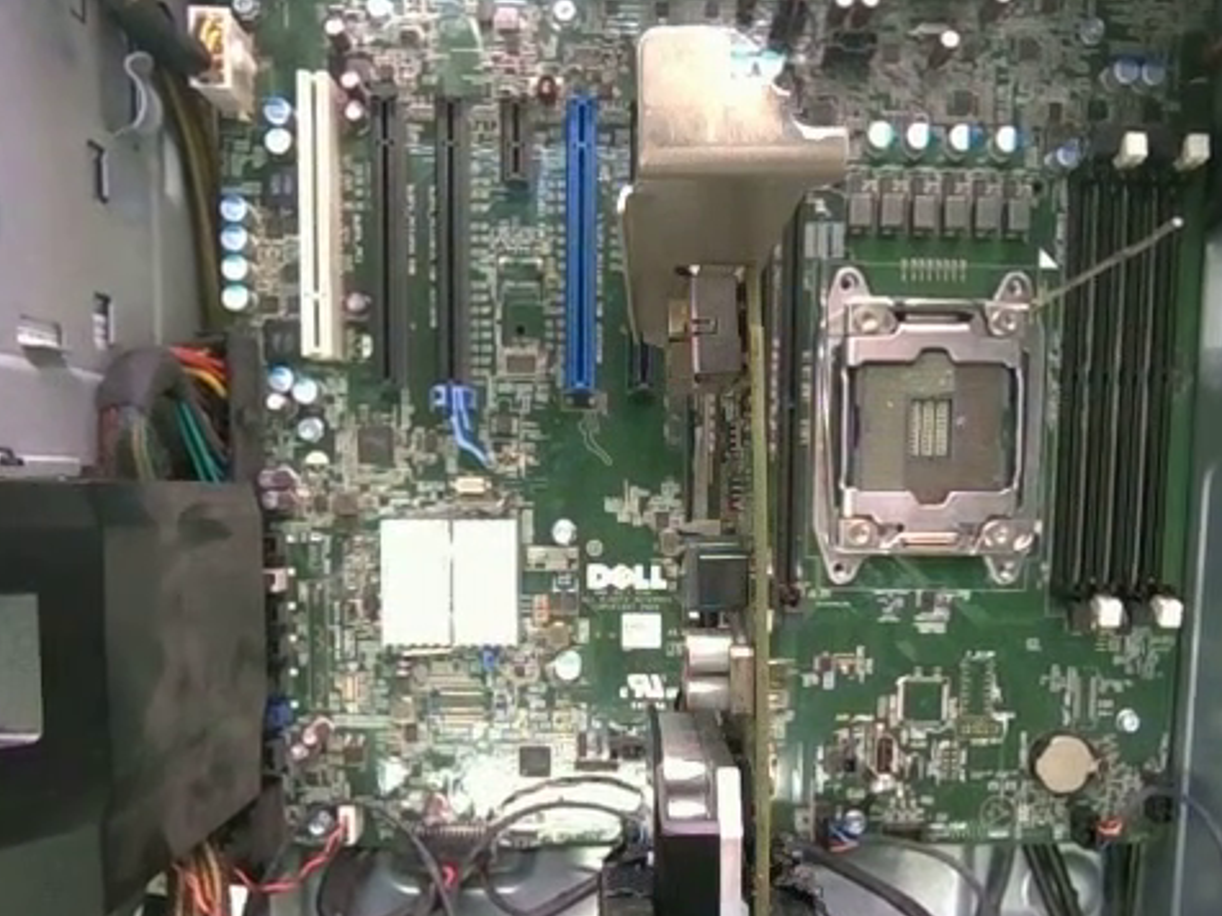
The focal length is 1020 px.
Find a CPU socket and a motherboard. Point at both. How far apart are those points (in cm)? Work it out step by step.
CPU socket: at (930, 392), depth ≈ 33.4 cm
Motherboard: at (508, 485), depth ≈ 33.4 cm
Offset across the image ≈ 14.2 cm
Depth offset = 33.4 − 33.4 = 0.0 cm
Straight-line distance = √(offset across the image² + depth offset²) = √(14.2² + 0.0²) = 14.2 cm
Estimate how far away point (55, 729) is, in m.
0.212
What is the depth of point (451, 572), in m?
0.333
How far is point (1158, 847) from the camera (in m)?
0.357
